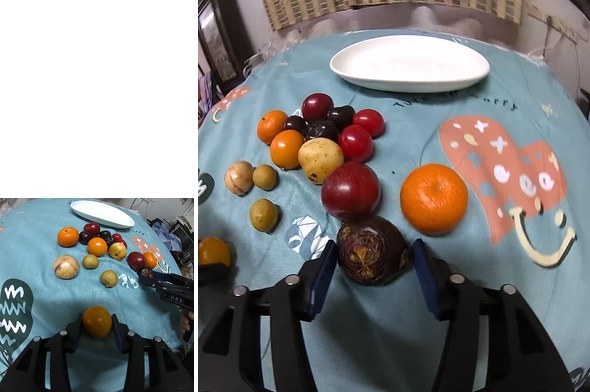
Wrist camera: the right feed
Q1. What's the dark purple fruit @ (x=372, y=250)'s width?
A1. 4 centimetres

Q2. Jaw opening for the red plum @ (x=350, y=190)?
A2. 4 centimetres

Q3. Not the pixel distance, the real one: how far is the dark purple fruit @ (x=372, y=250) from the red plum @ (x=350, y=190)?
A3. 4 centimetres

